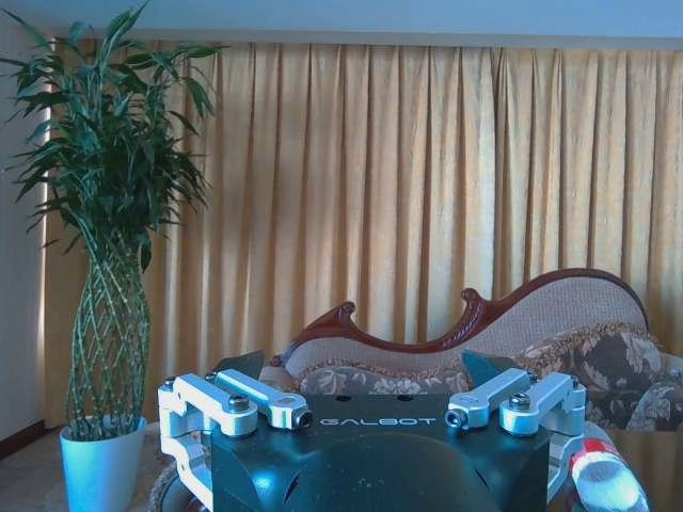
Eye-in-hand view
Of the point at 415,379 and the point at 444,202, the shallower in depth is the point at 415,379.
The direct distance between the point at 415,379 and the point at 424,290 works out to 0.84 m.
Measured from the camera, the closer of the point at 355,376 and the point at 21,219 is the point at 355,376.
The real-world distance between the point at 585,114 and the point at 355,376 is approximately 2.06 m.
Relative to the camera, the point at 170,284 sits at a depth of 2.46 m.
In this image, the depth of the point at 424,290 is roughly 2.45 m.
